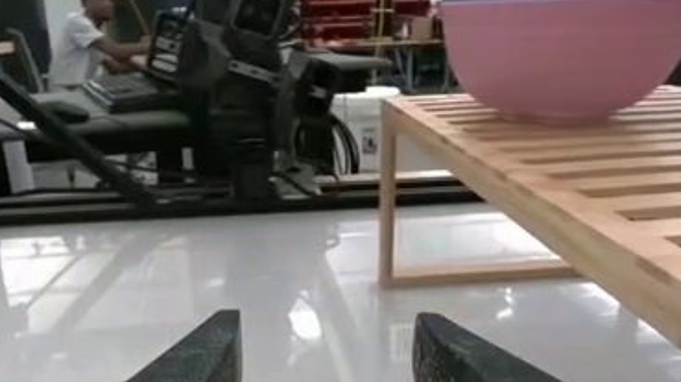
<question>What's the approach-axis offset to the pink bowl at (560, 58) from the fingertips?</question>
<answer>About 24.7cm, forward only.</answer>
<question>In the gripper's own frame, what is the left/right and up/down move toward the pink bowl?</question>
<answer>Move the gripper 14.8cm to the right and 3.2cm up.</answer>
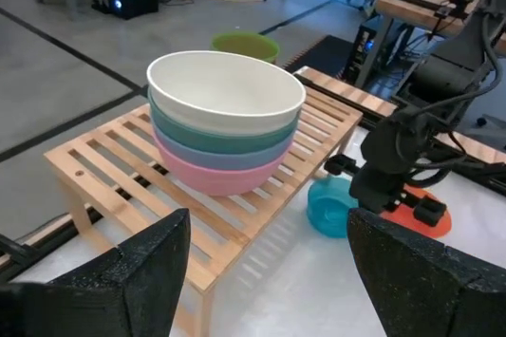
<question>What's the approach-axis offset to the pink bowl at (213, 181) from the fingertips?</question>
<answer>About 17.4cm, forward only.</answer>
